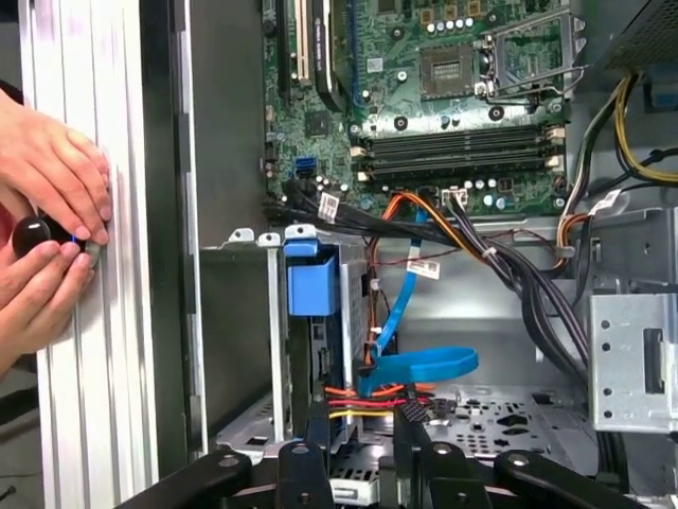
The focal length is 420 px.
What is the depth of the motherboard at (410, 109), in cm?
34.2
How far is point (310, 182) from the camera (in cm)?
35.4
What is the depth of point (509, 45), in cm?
32.7
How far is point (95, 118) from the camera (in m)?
0.446
